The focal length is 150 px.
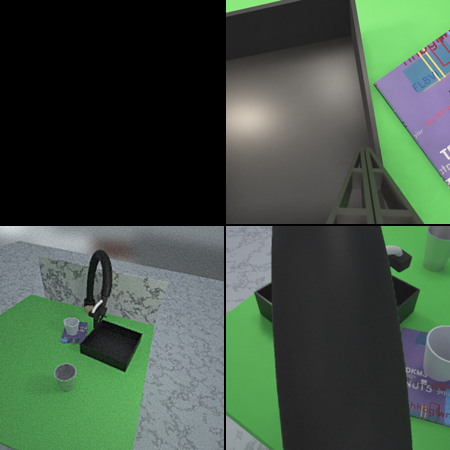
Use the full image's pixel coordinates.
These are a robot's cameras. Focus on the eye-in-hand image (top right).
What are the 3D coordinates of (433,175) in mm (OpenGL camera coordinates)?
(115, -76, -169)

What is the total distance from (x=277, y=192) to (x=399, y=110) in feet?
0.604

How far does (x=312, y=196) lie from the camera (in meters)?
0.184

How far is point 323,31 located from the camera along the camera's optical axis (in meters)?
0.169

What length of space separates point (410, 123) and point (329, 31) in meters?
0.144

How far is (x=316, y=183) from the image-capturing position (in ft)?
0.603

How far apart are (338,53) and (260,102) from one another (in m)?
0.121

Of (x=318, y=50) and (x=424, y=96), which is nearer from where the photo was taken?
(x=424, y=96)

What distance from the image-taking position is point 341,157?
181 mm

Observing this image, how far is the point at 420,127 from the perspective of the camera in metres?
0.164

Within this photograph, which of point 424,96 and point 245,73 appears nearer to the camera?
point 424,96

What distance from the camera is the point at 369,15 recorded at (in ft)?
0.614

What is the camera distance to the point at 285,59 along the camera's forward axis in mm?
196

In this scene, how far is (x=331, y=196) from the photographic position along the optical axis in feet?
0.592

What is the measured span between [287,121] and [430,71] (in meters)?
0.186

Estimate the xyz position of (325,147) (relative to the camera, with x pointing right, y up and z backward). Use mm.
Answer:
(-15, -44, -184)
